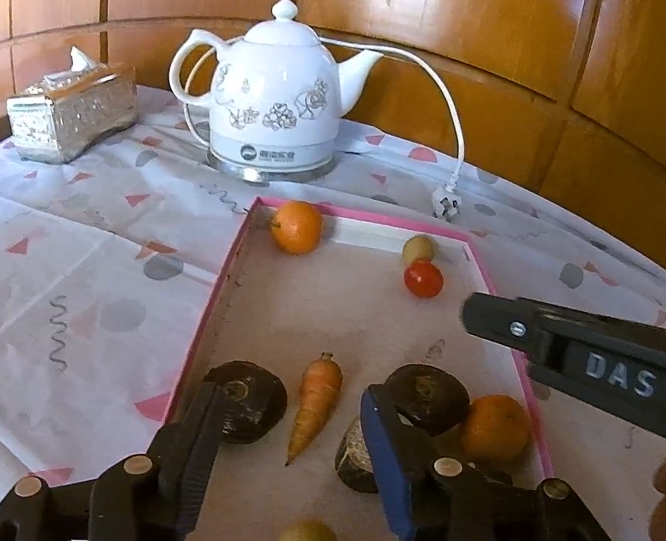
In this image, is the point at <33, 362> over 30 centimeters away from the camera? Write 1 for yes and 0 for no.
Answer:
0
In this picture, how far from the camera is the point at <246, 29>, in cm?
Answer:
47 centimeters
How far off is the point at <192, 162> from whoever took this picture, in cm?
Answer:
40 centimeters
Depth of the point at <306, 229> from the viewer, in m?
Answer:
0.28 meters
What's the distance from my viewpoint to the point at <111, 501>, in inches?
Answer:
2 inches
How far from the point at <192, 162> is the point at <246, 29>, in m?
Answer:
0.25 meters
